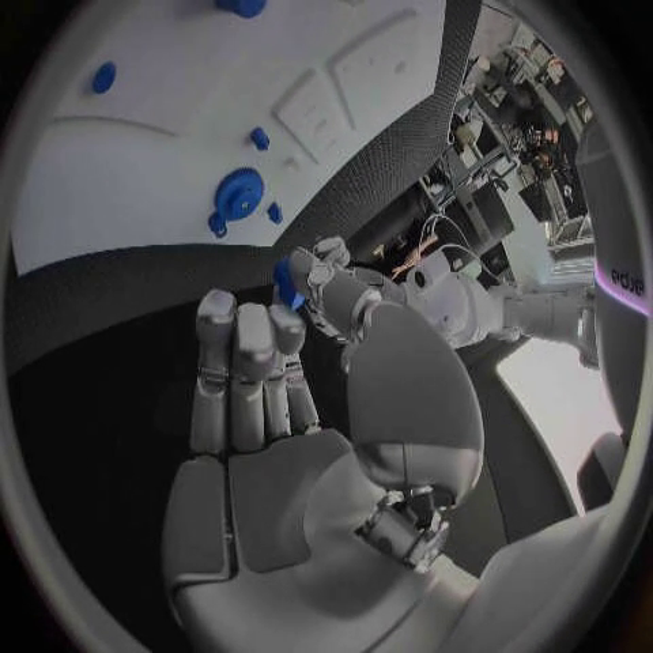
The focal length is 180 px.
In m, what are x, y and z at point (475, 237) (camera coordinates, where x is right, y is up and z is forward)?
(0.986, 0.457, 0.872)

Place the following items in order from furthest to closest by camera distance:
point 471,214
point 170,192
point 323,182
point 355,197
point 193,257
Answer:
point 471,214, point 355,197, point 323,182, point 193,257, point 170,192

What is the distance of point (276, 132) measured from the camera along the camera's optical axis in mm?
145

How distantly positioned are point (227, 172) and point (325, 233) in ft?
1.19

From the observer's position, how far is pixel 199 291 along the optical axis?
0.30m

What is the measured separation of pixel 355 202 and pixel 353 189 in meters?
0.07

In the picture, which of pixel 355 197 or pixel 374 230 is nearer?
pixel 355 197

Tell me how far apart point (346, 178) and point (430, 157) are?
333 millimetres

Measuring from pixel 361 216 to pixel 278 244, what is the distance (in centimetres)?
31.2

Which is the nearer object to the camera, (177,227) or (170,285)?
(177,227)

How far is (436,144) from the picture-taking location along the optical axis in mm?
336

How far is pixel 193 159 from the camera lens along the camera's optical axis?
0.11m

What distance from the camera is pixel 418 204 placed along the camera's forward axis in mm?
1146

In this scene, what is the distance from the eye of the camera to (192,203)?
0.15 metres

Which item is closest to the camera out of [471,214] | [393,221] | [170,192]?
[170,192]

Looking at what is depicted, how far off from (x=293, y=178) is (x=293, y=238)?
172 millimetres

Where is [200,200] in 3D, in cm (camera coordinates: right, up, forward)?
(-12.8, 10.8, 15.3)

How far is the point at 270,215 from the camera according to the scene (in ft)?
0.80

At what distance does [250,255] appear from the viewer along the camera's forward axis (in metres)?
0.33

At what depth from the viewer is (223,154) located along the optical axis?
0.425ft

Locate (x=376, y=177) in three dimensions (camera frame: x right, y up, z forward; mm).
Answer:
(128, 278, 362)

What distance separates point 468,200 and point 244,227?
128.9 centimetres

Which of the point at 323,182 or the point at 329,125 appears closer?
the point at 329,125
